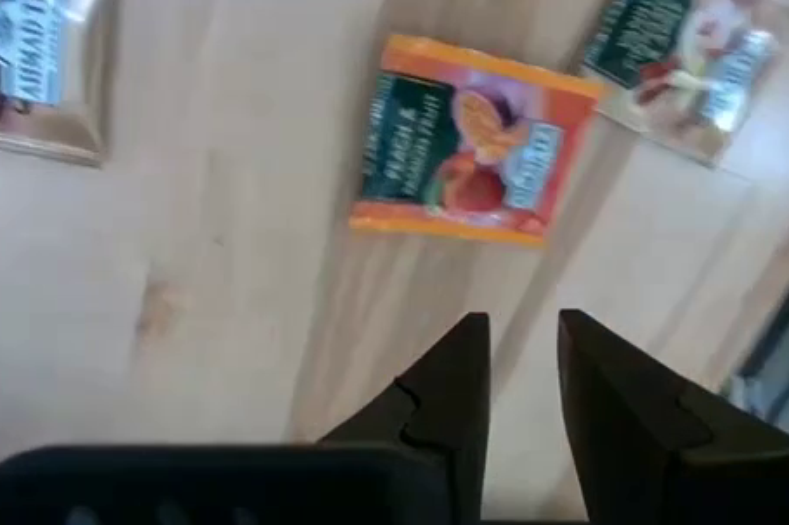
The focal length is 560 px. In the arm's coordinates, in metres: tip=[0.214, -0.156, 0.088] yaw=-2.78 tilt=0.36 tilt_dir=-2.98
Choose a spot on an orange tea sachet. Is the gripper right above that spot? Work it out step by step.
Orange tea sachet: pixel (469, 142)
Where the gripper would land: (407, 189)
Offset right in the picture ~ 0.022 m
Offset up in the picture ~ 0.015 m
Picture right, in the arm's axes = (cos(yaw), sin(yaw)) = (cos(-2.78), sin(-2.78)) = (-0.935, -0.354)
Picture up, in the arm's axes = (-sin(yaw), cos(yaw)) = (0.354, -0.935)
Move = offset right * picture right + offset up * picture up = 0.022 * (-0.935, -0.354) + 0.015 * (0.354, -0.935) = (-0.015, -0.022) m
Target = tip + move = (0.214, -0.156) + (-0.015, -0.022) = (0.199, -0.178) m
Length of the move = sqrt((-0.015)**2 + (-0.022)**2) = 0.027 m
Lined up (within 0.02 m)? 0.027 >= 0.02, so no
